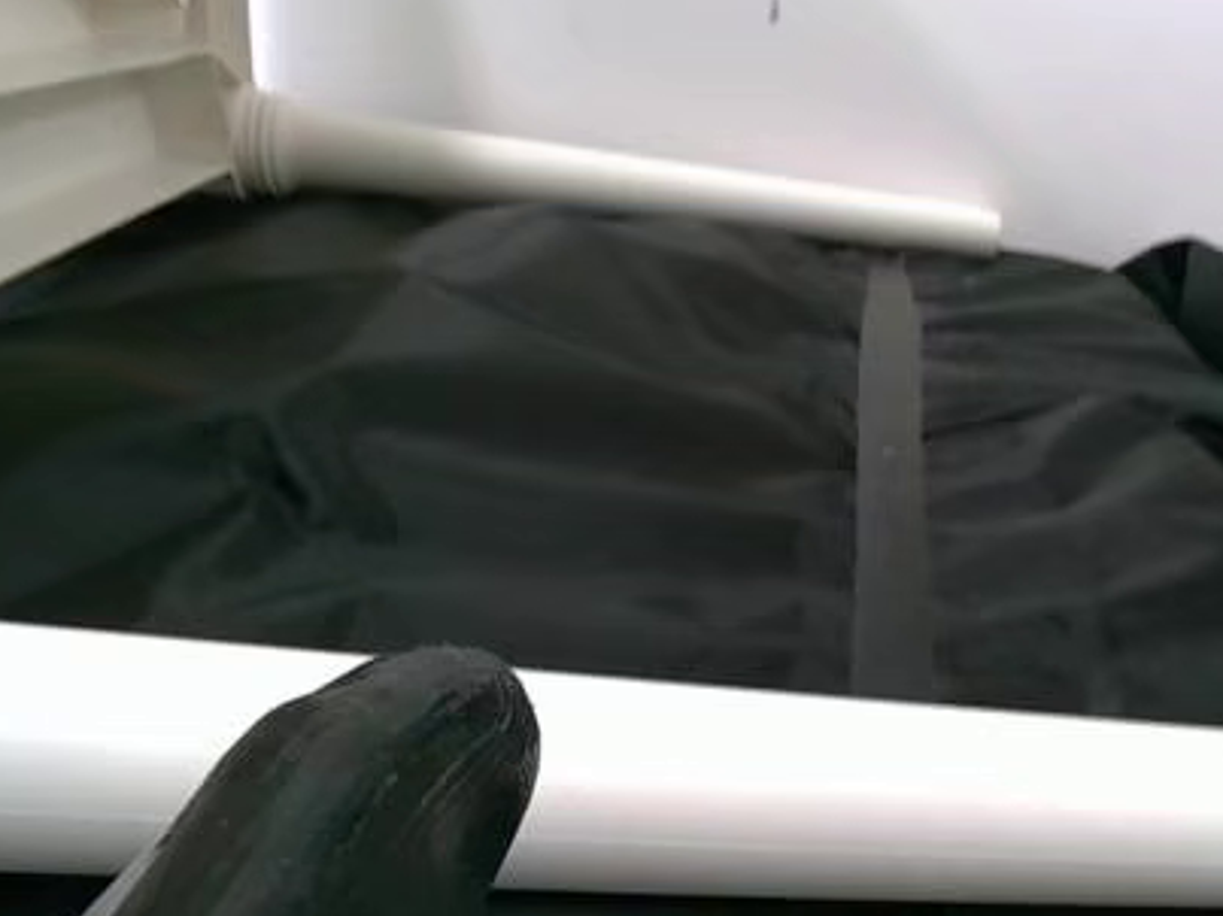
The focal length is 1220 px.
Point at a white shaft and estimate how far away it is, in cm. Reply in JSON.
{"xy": [289, 144], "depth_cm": 57.6}
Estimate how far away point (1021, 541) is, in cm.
31.5
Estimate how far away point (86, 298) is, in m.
0.382
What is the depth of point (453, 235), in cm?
49.4
